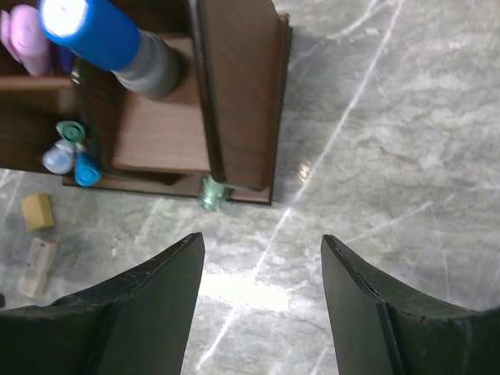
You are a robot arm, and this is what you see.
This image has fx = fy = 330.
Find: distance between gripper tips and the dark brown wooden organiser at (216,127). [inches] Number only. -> 2.4
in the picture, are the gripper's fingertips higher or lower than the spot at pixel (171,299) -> higher
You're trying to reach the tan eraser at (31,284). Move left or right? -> left
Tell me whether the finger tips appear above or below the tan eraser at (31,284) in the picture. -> above
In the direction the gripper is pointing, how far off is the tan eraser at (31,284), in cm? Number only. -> 5.6
